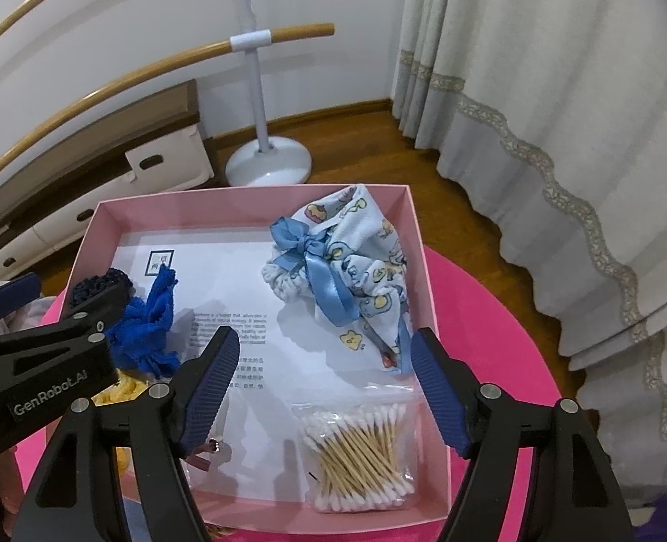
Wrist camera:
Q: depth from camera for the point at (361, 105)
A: About 1.54 meters from the camera.
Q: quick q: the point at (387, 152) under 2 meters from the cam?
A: Yes.
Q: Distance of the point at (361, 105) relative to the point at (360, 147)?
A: They're about 0.34 meters apart.
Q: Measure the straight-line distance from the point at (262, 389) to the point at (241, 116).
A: Best guess: 1.53 meters.
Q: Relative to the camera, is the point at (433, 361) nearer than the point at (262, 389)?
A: Yes.
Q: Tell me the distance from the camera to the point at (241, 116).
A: It's 1.36 meters away.
